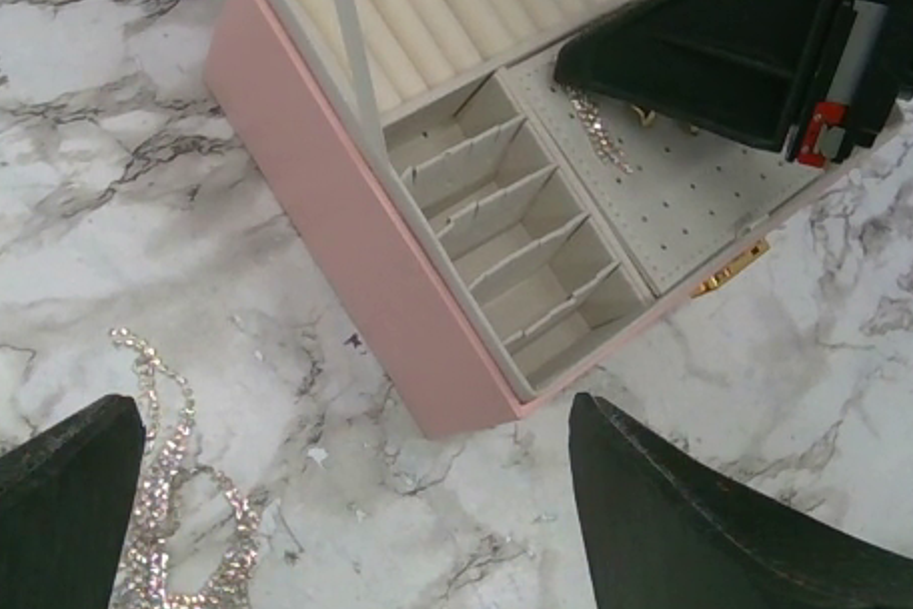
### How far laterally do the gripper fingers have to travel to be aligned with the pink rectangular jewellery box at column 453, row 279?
Right: 2.6 cm

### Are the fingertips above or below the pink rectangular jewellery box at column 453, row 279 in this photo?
Below

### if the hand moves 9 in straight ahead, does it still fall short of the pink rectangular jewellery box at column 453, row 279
Nope

